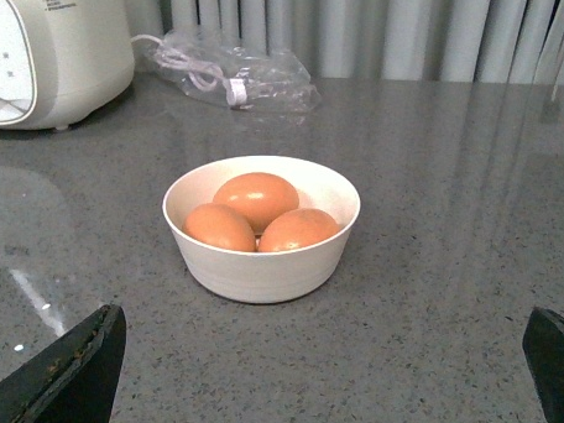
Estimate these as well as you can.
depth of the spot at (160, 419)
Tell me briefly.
The depth is 0.219 m.
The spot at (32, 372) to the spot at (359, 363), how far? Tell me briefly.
Best guess: 0.195 m.
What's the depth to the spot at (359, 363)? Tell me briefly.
It's roughly 0.248 m from the lens.
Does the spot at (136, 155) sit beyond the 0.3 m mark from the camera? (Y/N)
Y.
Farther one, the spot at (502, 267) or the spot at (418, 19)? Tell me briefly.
The spot at (418, 19), by depth.
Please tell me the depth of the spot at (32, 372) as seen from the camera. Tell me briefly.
The depth is 0.077 m.
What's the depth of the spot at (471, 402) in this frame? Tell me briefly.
About 0.229 m.
